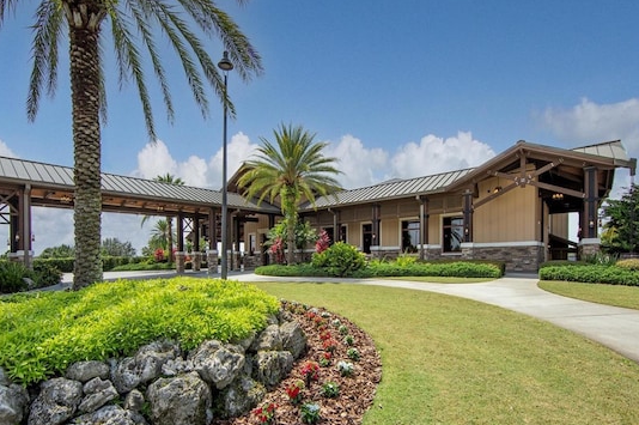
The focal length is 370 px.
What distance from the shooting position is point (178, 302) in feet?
14.6

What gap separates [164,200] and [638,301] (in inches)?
733

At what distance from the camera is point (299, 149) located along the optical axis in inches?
784

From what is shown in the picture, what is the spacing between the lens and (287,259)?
2228 cm

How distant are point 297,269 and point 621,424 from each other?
600 inches

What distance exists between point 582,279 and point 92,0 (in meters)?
15.2

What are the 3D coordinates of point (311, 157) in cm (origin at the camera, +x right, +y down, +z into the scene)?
(-49, -303, 2055)

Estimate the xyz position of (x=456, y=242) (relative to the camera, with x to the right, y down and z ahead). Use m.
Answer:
(7.58, 1.72, 20.89)

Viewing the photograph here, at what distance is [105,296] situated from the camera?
16.5 feet

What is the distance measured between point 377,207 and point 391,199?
1445mm

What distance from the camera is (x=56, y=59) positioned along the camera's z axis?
9.57 meters

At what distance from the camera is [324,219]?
2616cm

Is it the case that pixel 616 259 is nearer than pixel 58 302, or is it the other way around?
pixel 58 302

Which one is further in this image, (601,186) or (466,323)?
(601,186)

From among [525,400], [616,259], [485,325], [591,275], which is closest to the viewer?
[525,400]

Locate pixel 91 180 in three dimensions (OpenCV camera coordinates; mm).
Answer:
(-4420, -619, 6821)

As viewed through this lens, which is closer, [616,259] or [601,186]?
[616,259]

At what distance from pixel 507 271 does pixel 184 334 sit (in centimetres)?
1776

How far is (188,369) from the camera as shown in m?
3.37

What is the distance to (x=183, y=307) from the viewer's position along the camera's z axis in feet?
13.9

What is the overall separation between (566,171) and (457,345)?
16389 mm

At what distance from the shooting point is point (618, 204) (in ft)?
58.0

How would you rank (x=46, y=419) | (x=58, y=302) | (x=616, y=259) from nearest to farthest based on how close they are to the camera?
(x=46, y=419) → (x=58, y=302) → (x=616, y=259)
